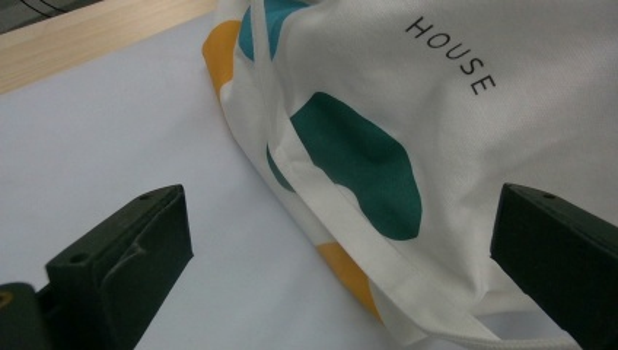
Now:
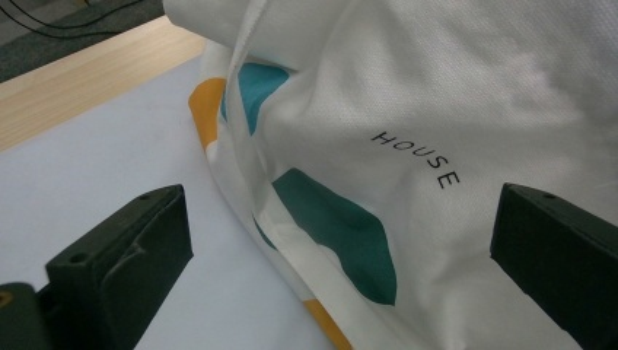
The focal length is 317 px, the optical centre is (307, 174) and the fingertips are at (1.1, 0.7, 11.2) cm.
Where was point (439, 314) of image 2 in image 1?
[467, 235]
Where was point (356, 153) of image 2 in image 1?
[386, 55]
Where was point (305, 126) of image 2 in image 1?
[333, 25]
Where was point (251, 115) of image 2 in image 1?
[273, 34]
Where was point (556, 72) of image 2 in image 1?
out of view
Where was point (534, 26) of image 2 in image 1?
out of view
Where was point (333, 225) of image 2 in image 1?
[351, 160]
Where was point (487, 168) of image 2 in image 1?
[527, 65]
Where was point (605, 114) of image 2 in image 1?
out of view
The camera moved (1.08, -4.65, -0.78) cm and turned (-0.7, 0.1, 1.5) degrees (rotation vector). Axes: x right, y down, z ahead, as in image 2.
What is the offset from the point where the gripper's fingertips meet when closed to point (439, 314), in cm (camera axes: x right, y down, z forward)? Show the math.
Same point in image 1: (467, 235)
Lens distortion: small
Corrected for the turn = (467, 235) rotated by (0.7, -0.1, -1.5) degrees = (467, 227)
Parallax in y = 227 - 314 = -87 px
Pixels from centre = 227 - 174 = 53 px
Depth = (focal length × move down - pixels from centre × move ahead) / parallax = (317 × (-4.65) - 53 × (-0.78)) / (-87) = (-1474.05 - (-41.34)) / (-87) = -1432.71 / (-87) = 16.5 cm
Right of the camera = (x - centre x) × depth / focal length = (439 - 307) × 16.5 / 317 = 6.9 cm
Down from the camera = (y - centre y) × depth / focal length = (314 - 174) × 16.5 / 317 = 7.3 cm
From the fingertips = (right, down, depth) - fingertips = (6.9, 7.3, 16.5) - (1.1, 0.7, 11.2) = (5.8, 6.6, 5.3) cm
Between the fingers? no
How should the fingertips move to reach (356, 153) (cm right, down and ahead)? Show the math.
Same point in image 1: (386, 55)
Lens distortion: small
Corrected for the turn = (386, 55) rotated by (0.7, -0.1, -1.5) degrees = (383, 49)
Parallax in y = 49 - 153 = -104 px
Pixels from centre = 49 - 174 = -125 px
Depth = (focal length × move down - pixels from centre × move ahead) / parallax = (317 × (-4.65) - (-125) × (-0.78)) / (-104) = (-1474.05 - 97.5) / (-104) = -1571.55 / (-104) = 15.1 cm
Right of the camera = (x - centre x) × depth / focal length = (356 - 307) × 15.1 / 317 = 2.3 cm
Down from the camera = (y - centre y) × depth / focal length = (153 - 174) × 15.1 / 317 = -1.0 cm
From the fingertips = (right, down, depth) - fingertips = (2.3, -1.0, 15.1) - (1.1, 0.7, 11.2) = (1.2, -1.7, 3.9) cm
Between the fingers? no
